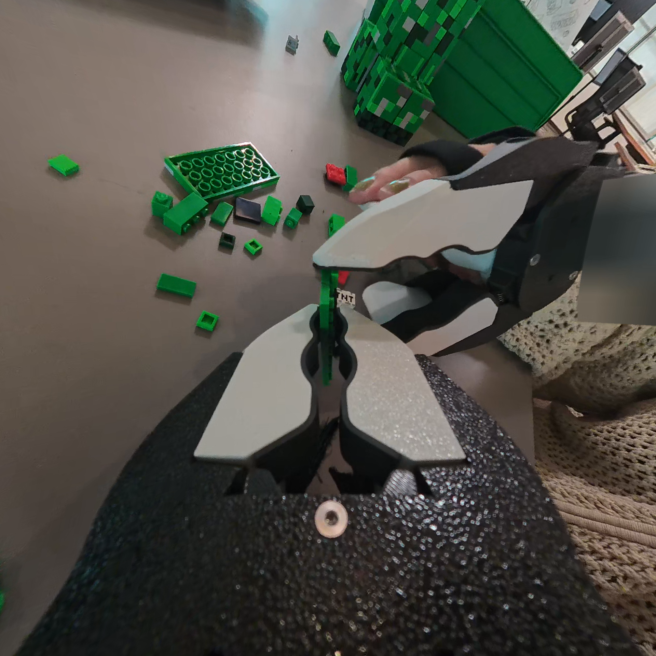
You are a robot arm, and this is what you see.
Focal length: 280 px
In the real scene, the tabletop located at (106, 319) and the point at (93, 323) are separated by 0.005m, point to point.
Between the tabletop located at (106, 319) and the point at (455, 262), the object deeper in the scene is the point at (455, 262).
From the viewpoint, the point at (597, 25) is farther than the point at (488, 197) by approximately 2.155m.
